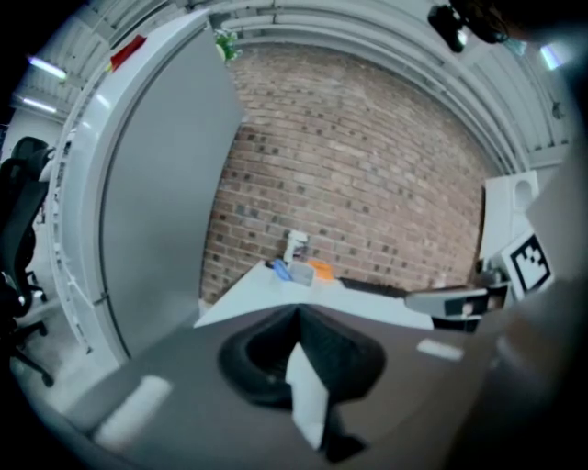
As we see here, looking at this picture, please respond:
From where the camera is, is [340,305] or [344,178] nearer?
[340,305]

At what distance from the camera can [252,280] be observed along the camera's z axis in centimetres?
44.9

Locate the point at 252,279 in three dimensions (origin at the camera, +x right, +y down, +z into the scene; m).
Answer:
(-0.146, 0.157, 0.456)

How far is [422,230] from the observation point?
684mm

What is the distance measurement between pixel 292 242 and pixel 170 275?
52.0 centimetres

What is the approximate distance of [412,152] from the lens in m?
0.647

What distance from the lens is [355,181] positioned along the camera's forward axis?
0.668 meters

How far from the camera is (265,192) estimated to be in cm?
67.5

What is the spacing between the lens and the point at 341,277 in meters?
0.690

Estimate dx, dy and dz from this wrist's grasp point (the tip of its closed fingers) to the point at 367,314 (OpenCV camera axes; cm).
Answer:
(23.7, 21.8, 28.8)

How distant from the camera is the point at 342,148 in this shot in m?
0.654

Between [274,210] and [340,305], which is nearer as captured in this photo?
[340,305]

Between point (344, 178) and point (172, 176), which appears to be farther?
point (344, 178)

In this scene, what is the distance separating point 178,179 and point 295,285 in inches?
19.84

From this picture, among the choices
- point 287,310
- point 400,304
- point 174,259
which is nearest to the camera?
point 287,310

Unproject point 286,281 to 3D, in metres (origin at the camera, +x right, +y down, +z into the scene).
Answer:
(-0.023, 0.134, 0.381)

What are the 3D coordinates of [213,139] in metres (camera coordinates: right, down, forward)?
(-0.331, -0.392, 0.454)

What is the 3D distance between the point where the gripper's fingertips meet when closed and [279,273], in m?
0.285

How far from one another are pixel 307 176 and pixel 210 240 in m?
0.617

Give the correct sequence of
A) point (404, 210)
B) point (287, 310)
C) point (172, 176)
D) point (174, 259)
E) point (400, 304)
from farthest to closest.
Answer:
point (404, 210)
point (400, 304)
point (174, 259)
point (172, 176)
point (287, 310)

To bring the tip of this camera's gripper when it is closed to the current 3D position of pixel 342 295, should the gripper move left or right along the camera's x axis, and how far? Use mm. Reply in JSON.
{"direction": "right", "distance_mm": 183}

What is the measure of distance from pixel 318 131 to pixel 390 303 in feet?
3.055

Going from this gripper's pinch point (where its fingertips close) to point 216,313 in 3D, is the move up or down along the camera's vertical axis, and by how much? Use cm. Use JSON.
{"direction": "down", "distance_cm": 11.8}

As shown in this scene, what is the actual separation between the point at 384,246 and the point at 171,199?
3.218ft

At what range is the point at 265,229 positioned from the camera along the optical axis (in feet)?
2.259

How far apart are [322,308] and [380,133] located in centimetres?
99.3

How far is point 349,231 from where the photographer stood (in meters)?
0.687
